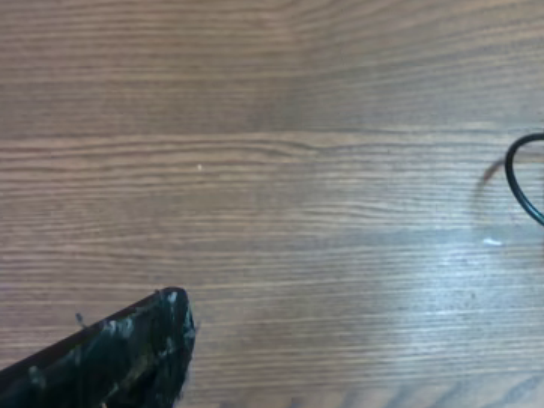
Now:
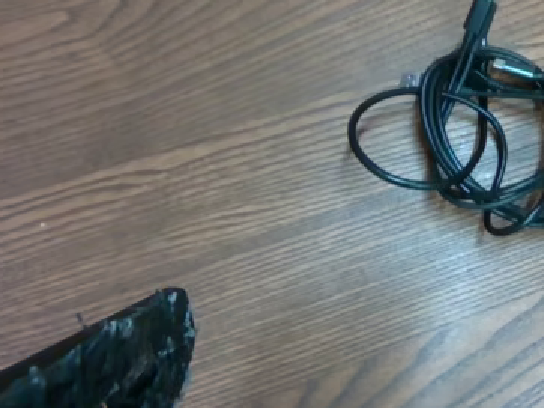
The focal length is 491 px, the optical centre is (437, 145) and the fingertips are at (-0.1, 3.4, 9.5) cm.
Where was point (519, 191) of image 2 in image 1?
out of view
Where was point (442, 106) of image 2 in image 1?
out of view
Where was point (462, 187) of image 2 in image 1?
out of view
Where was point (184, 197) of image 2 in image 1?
[327, 178]
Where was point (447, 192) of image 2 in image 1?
out of view
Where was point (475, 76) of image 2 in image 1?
out of view
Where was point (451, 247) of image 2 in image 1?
out of view
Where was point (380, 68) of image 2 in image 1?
[530, 108]
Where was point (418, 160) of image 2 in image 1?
out of view
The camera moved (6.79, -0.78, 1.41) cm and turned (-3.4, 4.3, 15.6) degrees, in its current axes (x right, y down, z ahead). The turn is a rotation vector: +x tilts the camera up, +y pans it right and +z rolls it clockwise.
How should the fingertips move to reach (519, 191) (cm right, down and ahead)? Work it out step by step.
Match in image 1: out of view, so can't triangulate
Depth by eye ≈ 27.0 cm
Right of the camera = (x − centre x) × depth / focal length = (519 − 437) × 27.0 / 491 = 4.5 cm
Down from the camera = (y − centre y) × depth / focal length = (191 − 145) × 27.0 / 491 = 2.5 cm
From the fingertips = (right, down, depth) − fingertips = (4.5, 2.5, 27.0) − (-0.1, 3.4, 9.5) = (4.6, -0.9, 17.5) cm
If I closed now, would that point be between the fingertips? no
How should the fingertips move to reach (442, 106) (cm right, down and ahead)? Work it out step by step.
Match in image 1: out of view, so can't triangulate
Depth by eye ≈ 30.9 cm
Right of the camera = (x − centre x) × depth / focal length = (442 − 437) × 30.9 / 491 = 0.3 cm
Down from the camera = (y − centre y) × depth / focal length = (106 − 145) × 30.9 / 491 = -2.5 cm
From the fingertips = (right, down, depth) − fingertips = (0.3, -2.5, 30.9) − (-0.1, 3.4, 9.5) = (0.4, -5.9, 21.4) cm
If I closed now, would that point be between the fingertips? no
